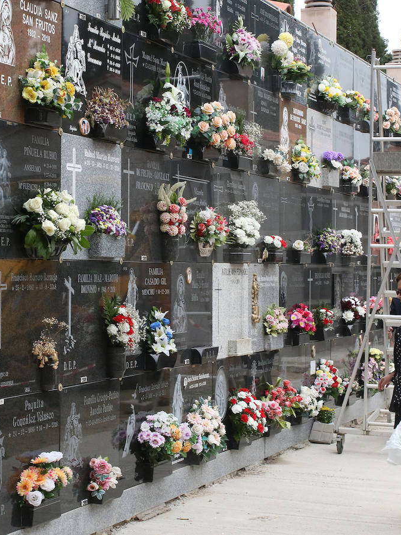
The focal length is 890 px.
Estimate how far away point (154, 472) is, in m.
5.543
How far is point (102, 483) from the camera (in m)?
4.992
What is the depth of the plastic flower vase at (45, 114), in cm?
450.4
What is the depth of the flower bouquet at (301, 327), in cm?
775.4
